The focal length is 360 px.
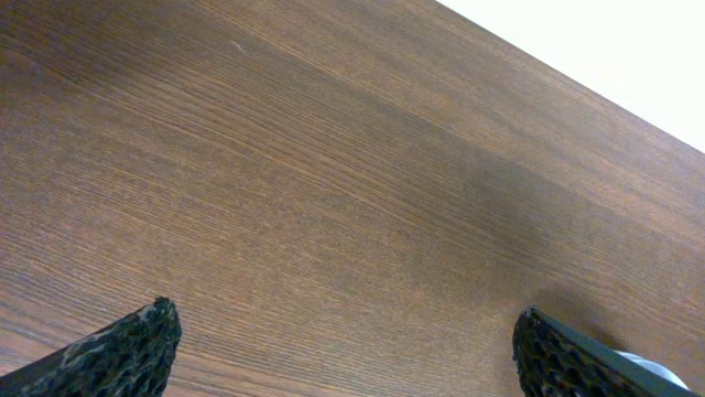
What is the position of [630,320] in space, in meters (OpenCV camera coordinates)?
(0.284, 0.124, 0.362)

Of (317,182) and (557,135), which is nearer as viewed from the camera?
(317,182)

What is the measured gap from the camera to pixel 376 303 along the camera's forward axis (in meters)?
0.283

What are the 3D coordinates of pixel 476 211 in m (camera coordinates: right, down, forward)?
(0.116, 0.011, 0.337)

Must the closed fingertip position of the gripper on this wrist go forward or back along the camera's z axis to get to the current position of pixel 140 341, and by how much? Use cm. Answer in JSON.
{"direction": "back", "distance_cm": 1.8}

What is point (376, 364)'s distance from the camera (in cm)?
27.1

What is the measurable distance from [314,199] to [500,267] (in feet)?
0.600

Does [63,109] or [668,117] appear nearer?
[63,109]

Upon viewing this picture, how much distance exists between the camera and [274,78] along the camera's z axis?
0.307 metres

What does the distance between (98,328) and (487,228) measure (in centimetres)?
31.2

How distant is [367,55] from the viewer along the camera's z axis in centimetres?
34.4

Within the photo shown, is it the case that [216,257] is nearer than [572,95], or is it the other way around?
[216,257]

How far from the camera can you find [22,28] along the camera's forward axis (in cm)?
25.4

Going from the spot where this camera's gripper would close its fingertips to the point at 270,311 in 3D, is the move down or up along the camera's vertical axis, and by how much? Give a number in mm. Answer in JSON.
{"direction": "down", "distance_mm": 47}

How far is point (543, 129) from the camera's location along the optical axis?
0.394 metres

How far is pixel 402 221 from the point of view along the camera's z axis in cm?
31.0

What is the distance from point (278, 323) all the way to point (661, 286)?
41.5 centimetres

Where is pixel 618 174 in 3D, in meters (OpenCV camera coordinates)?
(0.310, -0.029, 0.414)

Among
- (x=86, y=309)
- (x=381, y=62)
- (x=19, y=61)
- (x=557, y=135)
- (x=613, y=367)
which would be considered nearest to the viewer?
(x=613, y=367)

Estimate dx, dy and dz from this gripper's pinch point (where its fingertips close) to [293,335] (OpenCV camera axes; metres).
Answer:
(-0.042, 0.065, 0.163)

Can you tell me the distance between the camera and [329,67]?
1.073ft

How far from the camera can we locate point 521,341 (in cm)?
9.7

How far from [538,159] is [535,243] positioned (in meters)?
0.092

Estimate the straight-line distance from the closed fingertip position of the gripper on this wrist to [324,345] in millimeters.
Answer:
185

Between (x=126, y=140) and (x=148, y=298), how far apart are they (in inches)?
4.47

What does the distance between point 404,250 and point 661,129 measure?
416 mm

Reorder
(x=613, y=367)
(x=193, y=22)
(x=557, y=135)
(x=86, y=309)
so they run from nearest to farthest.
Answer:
(x=613, y=367)
(x=86, y=309)
(x=193, y=22)
(x=557, y=135)
